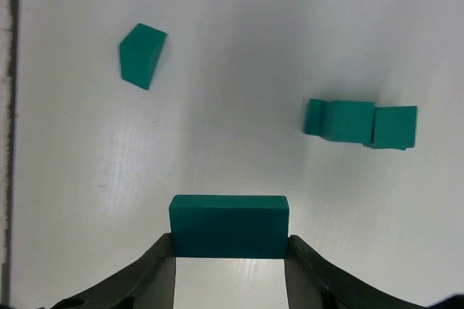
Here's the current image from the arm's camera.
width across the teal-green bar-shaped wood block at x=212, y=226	0.027 m
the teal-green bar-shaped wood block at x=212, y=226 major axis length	0.050 m
